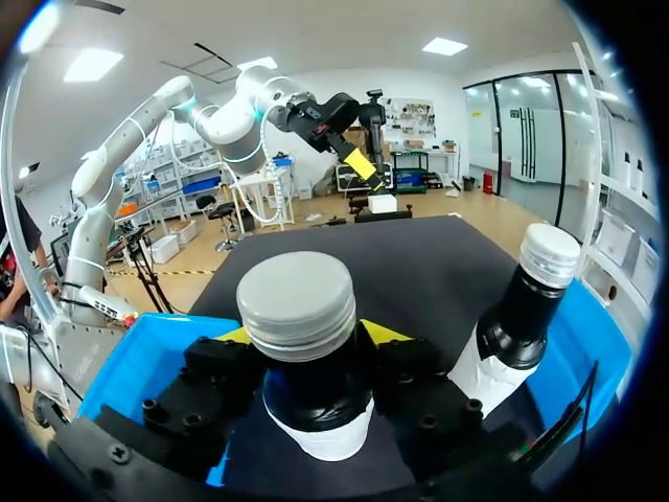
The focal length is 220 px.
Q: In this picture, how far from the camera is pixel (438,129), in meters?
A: 3.684 m
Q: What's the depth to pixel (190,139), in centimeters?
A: 348.4 cm
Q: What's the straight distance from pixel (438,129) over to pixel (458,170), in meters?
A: 1.001 m
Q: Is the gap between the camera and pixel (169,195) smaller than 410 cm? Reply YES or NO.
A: YES
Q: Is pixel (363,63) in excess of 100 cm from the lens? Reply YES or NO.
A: YES
